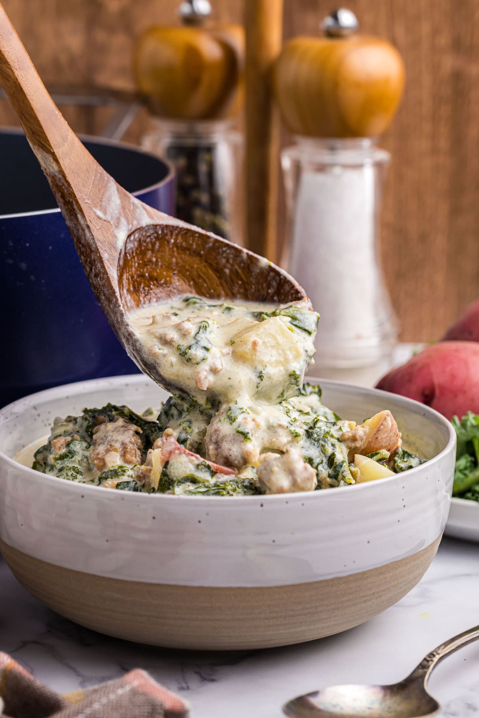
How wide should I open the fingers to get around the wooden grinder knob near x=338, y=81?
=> ~59 millimetres
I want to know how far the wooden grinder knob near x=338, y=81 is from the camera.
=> ~665 millimetres
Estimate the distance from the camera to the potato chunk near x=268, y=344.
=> ~442 millimetres
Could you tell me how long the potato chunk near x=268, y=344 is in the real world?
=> ~21 millimetres
